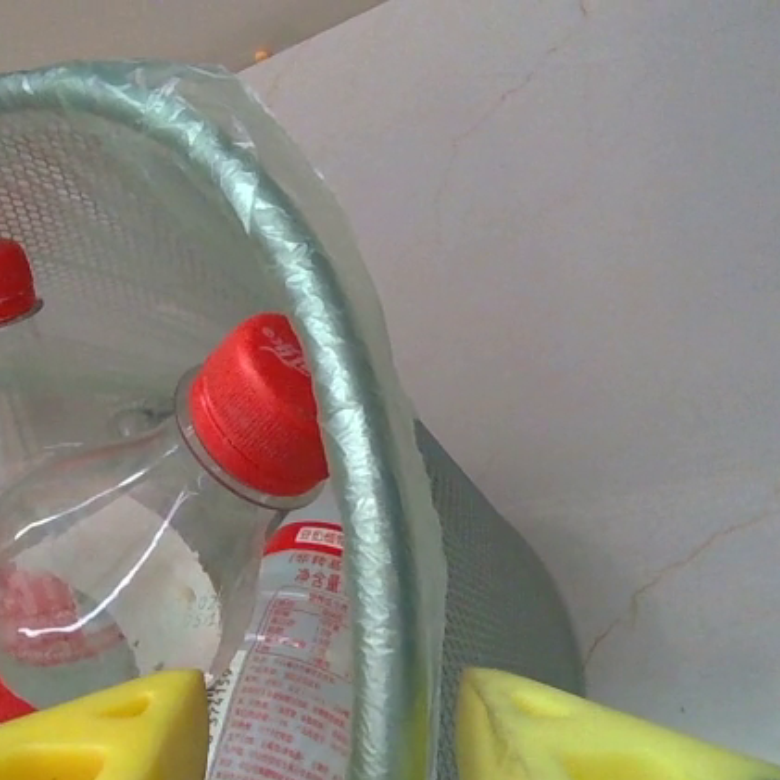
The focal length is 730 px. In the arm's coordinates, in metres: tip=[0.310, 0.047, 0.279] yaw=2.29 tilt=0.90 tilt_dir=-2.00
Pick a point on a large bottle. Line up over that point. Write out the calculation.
Large bottle: pixel (106, 573)
Going straight down, the gripper lands at: (604, 699)
Offset right in the image ≈ -0.054 m
Offset up in the image ≈ 0.022 m
Image right, in the arm's axes = (cos(yaw), sin(yaw)) = (cos(2.29), sin(2.29)) = (-0.659, 0.752)
Image up, in the arm's axes = (-sin(yaw), cos(yaw)) = (-0.752, -0.659)
Move = offset right * image right + offset up * image up = -0.054 * (-0.659, 0.752) + 0.022 * (-0.752, -0.659) = (0.019, -0.055) m
New position = tip + move = (0.310, 0.047) + (0.019, -0.055) = (0.329, -0.008) m
Length of the move = sqrt(0.019^2 + (-0.055)^2) = 0.058 m
Already lined up (within 0.02 m)? 0.058 >= 0.02, so no
